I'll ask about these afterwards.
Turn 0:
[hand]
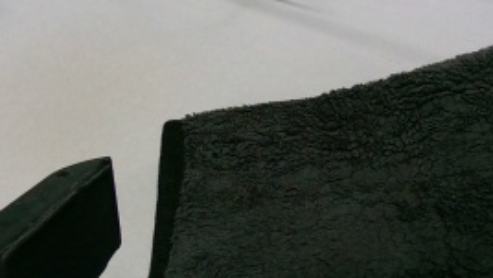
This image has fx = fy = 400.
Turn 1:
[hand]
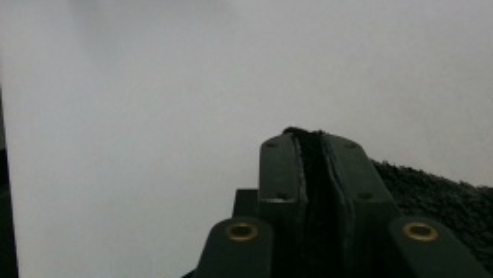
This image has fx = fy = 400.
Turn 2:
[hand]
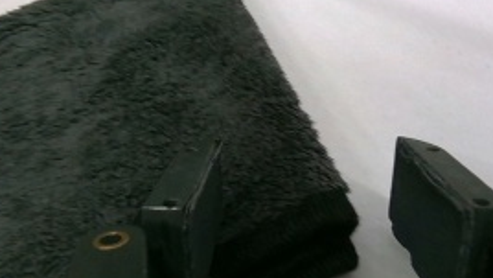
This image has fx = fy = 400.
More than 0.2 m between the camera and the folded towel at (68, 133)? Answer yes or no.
no
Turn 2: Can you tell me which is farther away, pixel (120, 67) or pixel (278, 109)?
pixel (120, 67)
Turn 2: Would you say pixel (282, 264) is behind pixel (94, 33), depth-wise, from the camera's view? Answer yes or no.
no
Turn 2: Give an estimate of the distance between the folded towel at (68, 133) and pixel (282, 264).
0.076 m
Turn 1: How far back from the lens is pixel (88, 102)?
0.177 m
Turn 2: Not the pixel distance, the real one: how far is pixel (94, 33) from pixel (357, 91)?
0.101 m
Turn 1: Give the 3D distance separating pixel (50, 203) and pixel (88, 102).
0.046 m
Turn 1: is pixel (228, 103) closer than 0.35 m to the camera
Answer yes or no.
yes
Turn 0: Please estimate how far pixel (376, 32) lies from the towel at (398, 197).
0.117 m
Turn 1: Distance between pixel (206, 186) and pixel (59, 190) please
0.057 m
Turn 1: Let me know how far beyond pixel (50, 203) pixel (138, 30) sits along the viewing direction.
0.042 m
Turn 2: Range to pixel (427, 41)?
0.147 m
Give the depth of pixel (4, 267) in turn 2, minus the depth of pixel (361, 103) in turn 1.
-0.059 m
